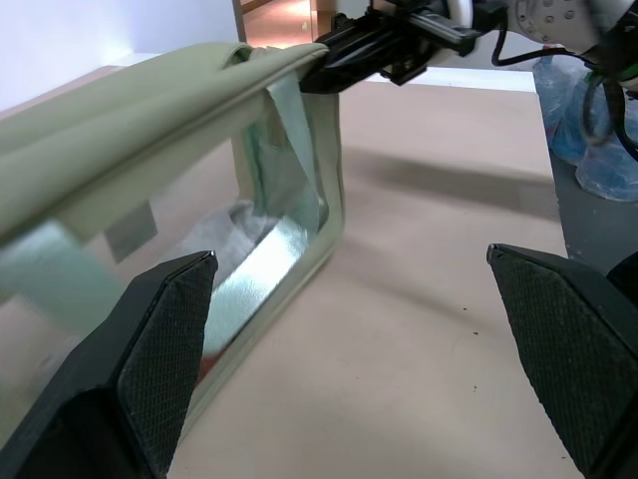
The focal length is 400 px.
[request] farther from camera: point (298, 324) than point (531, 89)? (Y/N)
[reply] N
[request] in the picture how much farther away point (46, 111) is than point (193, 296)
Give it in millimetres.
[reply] 90 millimetres
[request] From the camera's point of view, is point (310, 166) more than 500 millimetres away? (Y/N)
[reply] N
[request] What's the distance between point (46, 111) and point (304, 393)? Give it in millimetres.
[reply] 194 millimetres
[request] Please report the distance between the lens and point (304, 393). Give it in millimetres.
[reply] 227 millimetres
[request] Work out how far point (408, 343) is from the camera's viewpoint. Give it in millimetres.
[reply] 249 millimetres
